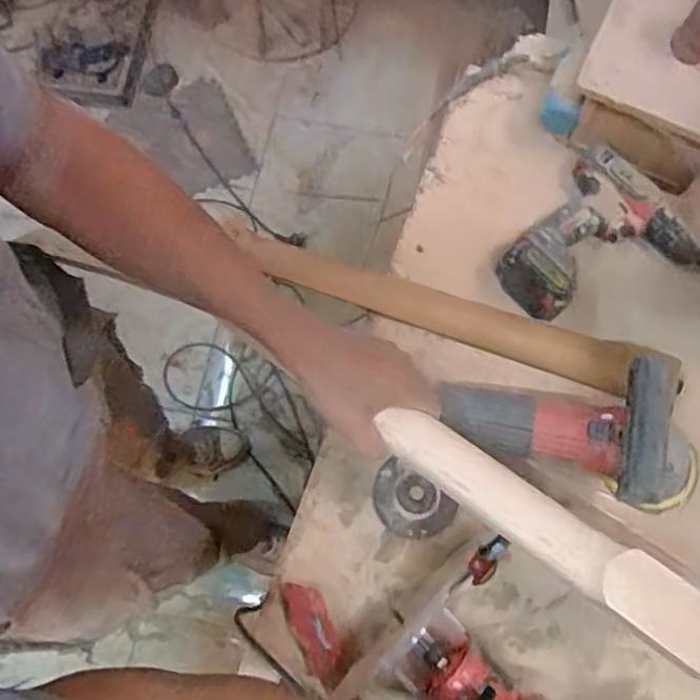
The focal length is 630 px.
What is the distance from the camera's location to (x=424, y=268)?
72.3cm

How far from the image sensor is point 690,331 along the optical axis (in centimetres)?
69.9

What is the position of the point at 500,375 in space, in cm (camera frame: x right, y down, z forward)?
(17.2, 2.8, 71.2)

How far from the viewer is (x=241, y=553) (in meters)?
1.257

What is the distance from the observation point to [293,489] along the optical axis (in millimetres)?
1331

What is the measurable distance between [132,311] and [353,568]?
96.8cm

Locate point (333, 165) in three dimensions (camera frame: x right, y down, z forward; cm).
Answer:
(-4.1, -47.4, 160.5)

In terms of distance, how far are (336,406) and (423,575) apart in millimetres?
227

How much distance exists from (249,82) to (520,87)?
105.4 cm

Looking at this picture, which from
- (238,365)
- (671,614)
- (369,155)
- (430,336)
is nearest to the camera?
(671,614)

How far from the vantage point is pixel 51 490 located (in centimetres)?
45.8

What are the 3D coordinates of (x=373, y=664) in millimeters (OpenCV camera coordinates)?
(23, 300, 611)

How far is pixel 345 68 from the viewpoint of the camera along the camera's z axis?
1.609m

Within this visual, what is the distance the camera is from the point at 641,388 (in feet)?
1.722

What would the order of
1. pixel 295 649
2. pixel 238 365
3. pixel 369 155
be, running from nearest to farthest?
pixel 295 649 → pixel 238 365 → pixel 369 155

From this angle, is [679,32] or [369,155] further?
[369,155]

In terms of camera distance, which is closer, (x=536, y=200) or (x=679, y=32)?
(x=679, y=32)

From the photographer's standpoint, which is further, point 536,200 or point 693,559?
point 536,200

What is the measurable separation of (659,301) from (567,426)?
0.234 metres

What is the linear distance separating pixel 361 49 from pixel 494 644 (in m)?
1.449

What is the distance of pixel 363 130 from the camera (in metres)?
1.614

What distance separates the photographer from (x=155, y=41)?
64.81 inches

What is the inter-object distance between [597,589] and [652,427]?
5.38 inches
